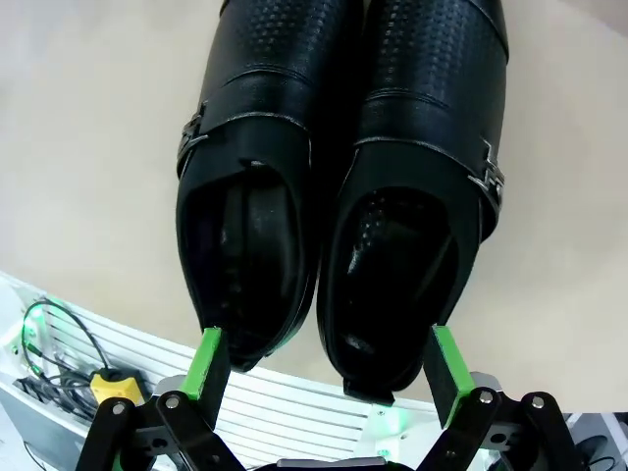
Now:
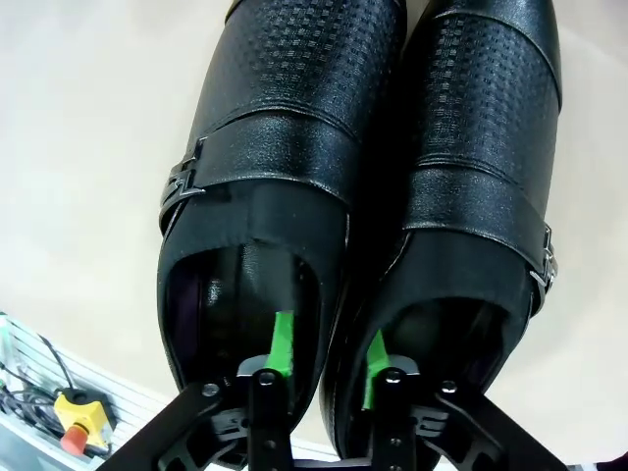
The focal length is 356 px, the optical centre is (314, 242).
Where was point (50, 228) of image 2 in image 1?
[84, 204]
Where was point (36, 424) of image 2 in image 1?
[74, 409]
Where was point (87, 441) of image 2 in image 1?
hidden
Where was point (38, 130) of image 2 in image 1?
[70, 122]
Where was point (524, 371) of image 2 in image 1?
[515, 305]
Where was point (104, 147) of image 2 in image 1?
[129, 129]
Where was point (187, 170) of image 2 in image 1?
[194, 125]
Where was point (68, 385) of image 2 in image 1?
[103, 365]
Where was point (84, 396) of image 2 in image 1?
[119, 374]
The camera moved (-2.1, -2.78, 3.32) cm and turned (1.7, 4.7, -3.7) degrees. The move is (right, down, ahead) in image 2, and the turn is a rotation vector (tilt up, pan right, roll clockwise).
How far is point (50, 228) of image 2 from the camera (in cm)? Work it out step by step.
In image 1: (84, 204)
Lens distortion: too large to triangulate
Depth ≈ 20.9 cm
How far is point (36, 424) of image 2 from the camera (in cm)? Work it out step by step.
In image 1: (74, 409)
Lens distortion: too large to triangulate
Depth ≈ 48.9 cm
